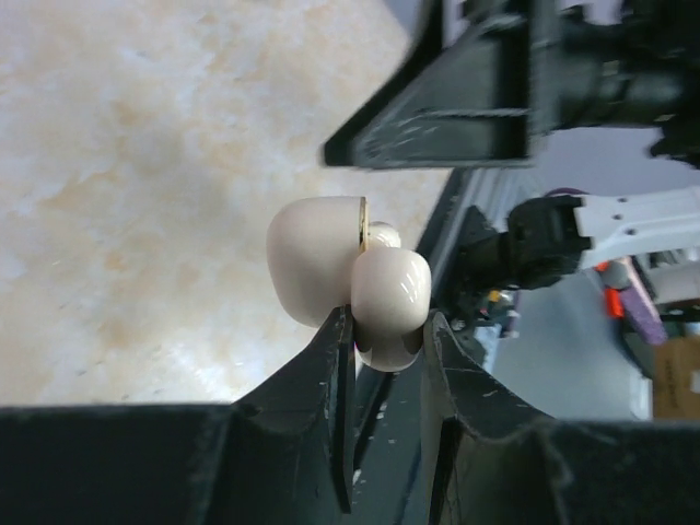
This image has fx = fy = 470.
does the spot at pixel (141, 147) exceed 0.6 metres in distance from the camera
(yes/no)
No.

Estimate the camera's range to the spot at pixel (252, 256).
0.390 metres.

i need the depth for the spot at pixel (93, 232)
0.318 metres.

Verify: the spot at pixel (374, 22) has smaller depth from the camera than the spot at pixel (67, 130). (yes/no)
No.

